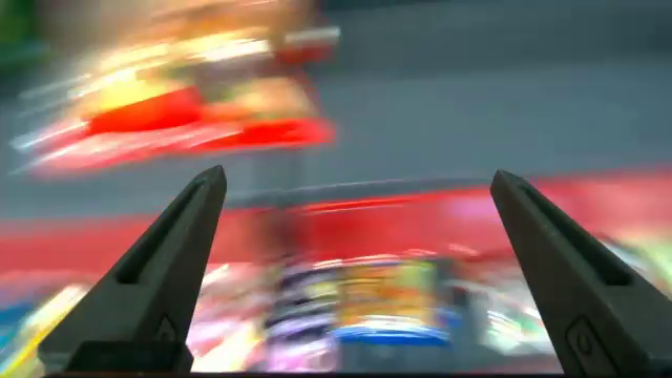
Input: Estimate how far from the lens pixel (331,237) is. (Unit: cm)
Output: approx. 21.4 cm
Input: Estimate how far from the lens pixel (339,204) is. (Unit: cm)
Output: approx. 20.5 cm
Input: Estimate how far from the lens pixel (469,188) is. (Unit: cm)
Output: approx. 20.5 cm
